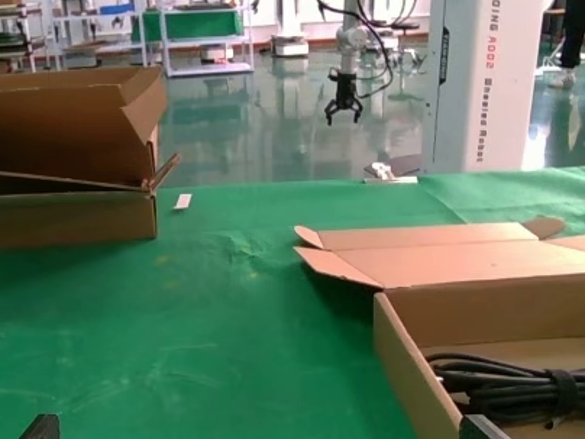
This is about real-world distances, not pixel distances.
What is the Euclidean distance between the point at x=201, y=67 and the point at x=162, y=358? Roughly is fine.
205in
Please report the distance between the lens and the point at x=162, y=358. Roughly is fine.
18in
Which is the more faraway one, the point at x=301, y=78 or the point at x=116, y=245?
the point at x=301, y=78
